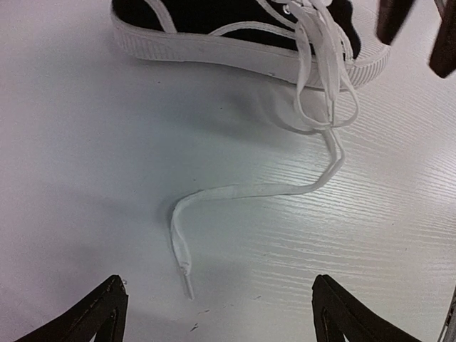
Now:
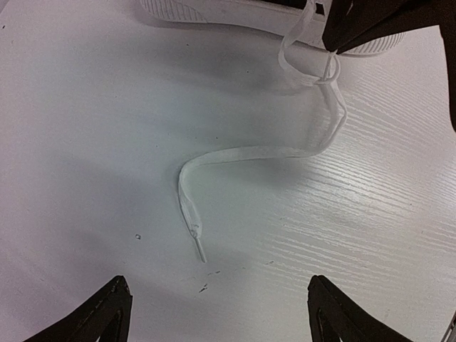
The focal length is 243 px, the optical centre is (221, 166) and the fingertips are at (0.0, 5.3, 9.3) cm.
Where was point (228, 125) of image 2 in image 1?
[216, 163]
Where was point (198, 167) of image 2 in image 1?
[191, 204]
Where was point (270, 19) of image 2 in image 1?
[250, 58]
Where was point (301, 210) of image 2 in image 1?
[286, 243]
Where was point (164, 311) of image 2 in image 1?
out of view
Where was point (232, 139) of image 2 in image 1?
[223, 177]
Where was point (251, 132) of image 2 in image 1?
[241, 170]
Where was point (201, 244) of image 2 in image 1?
[191, 281]
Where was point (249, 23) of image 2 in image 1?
[228, 61]
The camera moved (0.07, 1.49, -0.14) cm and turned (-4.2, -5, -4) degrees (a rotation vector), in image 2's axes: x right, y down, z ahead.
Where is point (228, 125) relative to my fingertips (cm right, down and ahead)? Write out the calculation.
Same point in image 1: (216, 163)
Lens distortion: small
Without the rotation = (216, 163) rotated by (4.2, 5, 4) degrees = (238, 146)
Shift in y = 146 - 125 = 21 px
Pixels from centre = 146 - 166 = -20 px
Depth = (focal length × move down - pixels from centre × move ahead) / shift = (243 × 1.49 - (-20) × (-0.14)) / 21 = (362.07 - 2.8) / 21 = 359.27 / 21 = 17.1 cm
Right of the camera = (x - centre x) × depth / focal length = (228 - 221) × 17.1 / 243 = 0.5 cm
Down from the camera = (y - centre y) × depth / focal length = (125 - 166) × 17.1 / 243 = -2.9 cm
From the fingertips = (right, down, depth) - fingertips = (0.5, -2.9, 17.1) - (0.0, 5.3, 9.3) = (0.5, -8.2, 7.8) cm
Between the fingers? no
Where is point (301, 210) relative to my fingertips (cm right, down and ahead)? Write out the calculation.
Same point in image 1: (286, 243)
Lens distortion: too large to triangulate
Depth ≈ 16.3 cm
Right of the camera ≈ 5.6 cm
Down from the camera ≈ 3.1 cm
From the fingertips = (right, down, depth) - fingertips = (5.6, 3.1, 16.3) - (0.0, 5.3, 9.3) = (5.6, -2.2, 7.0) cm
Between the fingers? no
